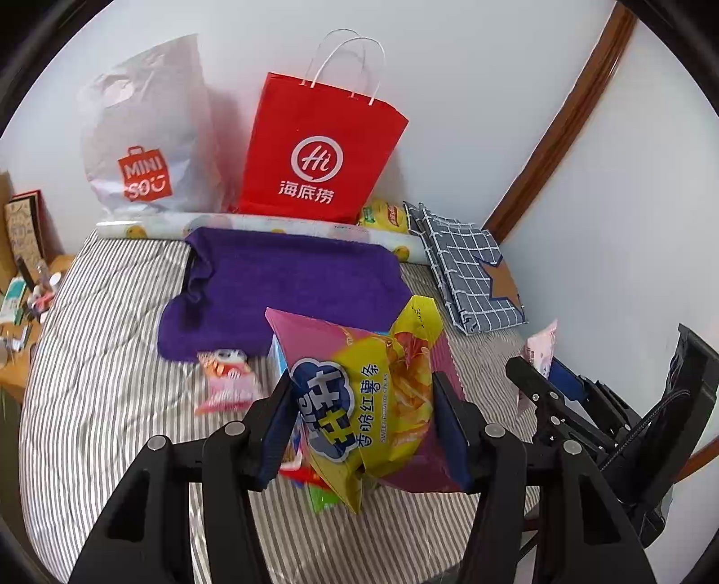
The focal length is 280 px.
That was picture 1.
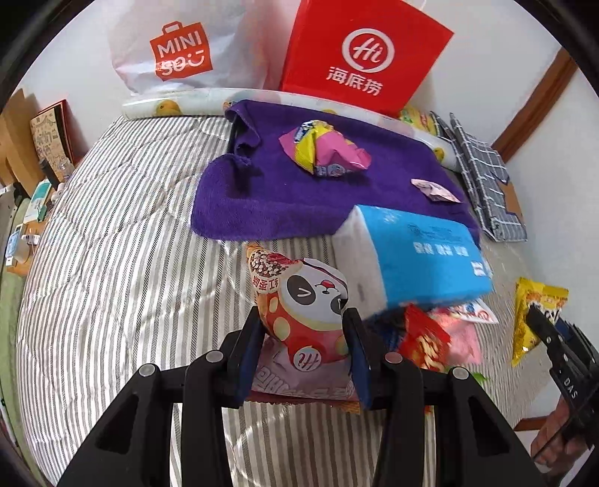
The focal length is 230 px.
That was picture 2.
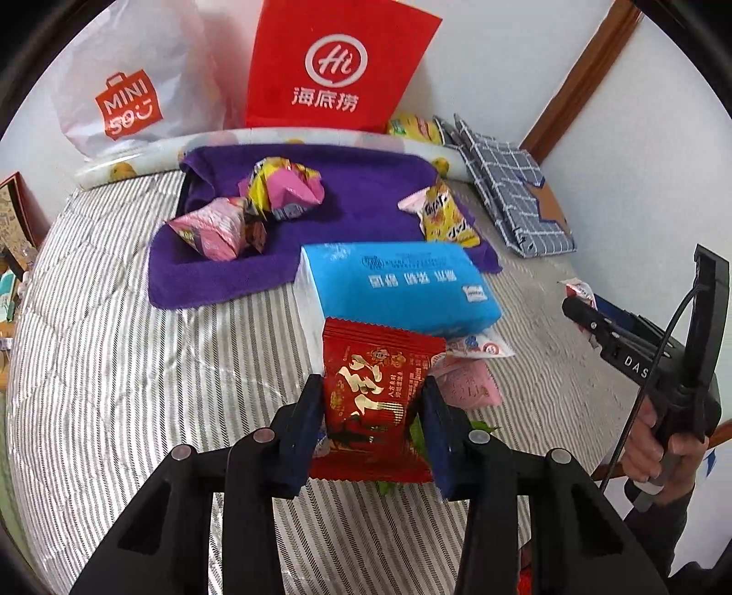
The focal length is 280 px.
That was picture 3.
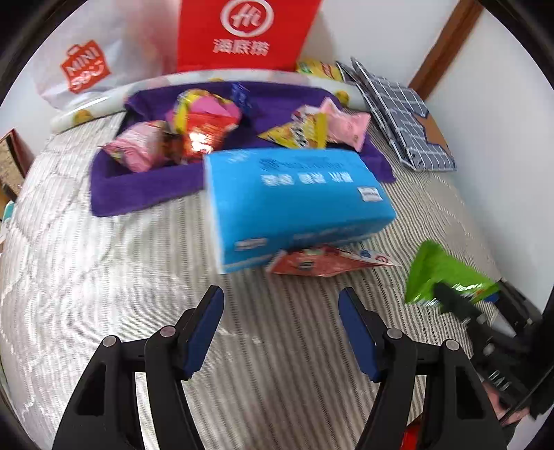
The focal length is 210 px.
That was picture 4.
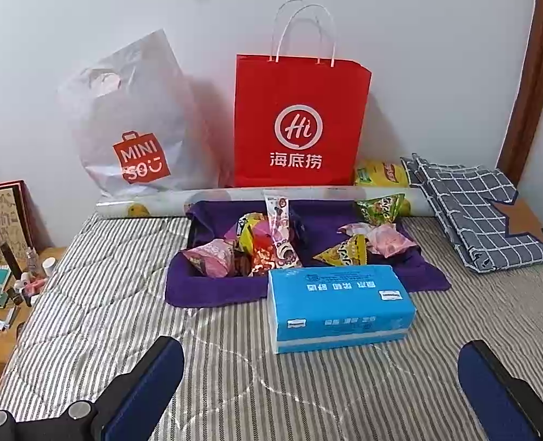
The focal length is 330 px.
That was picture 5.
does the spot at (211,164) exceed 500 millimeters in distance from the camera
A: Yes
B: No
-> A: Yes
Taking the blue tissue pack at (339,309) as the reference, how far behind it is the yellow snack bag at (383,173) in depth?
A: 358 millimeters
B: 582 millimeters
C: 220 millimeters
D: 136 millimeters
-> A: 358 millimeters
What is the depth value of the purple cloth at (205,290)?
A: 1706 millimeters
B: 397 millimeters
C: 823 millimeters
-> B: 397 millimeters
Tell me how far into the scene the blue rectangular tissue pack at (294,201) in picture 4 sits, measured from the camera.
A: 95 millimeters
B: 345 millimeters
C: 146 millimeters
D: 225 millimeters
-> C: 146 millimeters
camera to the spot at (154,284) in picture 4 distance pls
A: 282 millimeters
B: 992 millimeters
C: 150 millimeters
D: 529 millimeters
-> C: 150 millimeters
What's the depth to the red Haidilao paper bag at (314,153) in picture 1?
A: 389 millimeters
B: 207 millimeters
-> A: 389 millimeters
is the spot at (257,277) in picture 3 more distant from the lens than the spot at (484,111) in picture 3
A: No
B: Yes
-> A: No
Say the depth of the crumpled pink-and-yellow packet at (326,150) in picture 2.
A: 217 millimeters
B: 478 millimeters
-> A: 217 millimeters
